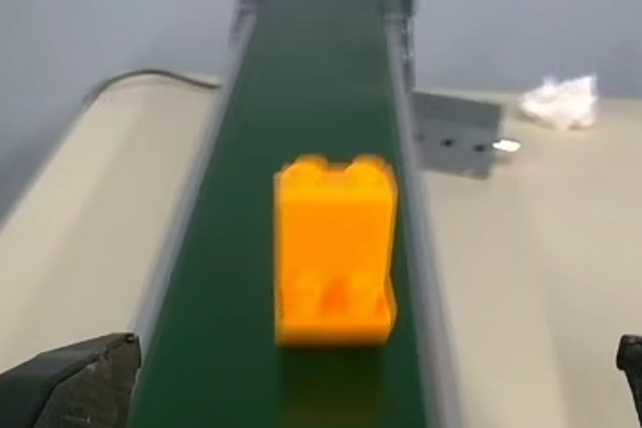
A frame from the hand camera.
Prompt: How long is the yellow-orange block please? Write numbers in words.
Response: Two inches.

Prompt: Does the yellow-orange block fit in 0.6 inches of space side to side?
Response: No.

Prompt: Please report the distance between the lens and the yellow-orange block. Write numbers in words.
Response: Seven inches.

